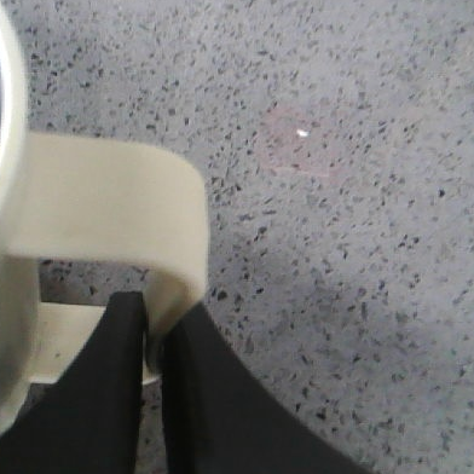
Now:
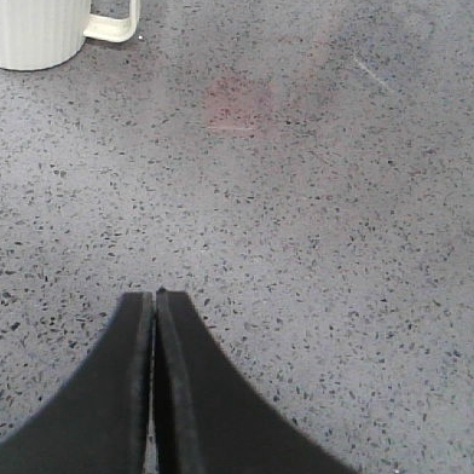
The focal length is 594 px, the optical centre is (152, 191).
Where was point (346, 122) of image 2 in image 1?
out of view
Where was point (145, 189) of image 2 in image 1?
out of view
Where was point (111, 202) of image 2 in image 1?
out of view
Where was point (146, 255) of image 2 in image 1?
out of view
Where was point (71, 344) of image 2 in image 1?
out of view
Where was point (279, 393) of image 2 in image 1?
out of view
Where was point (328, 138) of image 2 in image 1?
out of view
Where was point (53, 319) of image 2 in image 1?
out of view
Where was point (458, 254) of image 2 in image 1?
out of view
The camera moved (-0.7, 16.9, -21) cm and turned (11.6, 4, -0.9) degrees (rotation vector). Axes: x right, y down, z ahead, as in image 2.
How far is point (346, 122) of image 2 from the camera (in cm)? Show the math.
Same point in image 1: out of view, so can't triangulate
Estimated depth ≈ 34.6 cm
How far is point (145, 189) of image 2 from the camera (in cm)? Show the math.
Same point in image 1: out of view, so can't triangulate
Estimated depth ≈ 29.0 cm
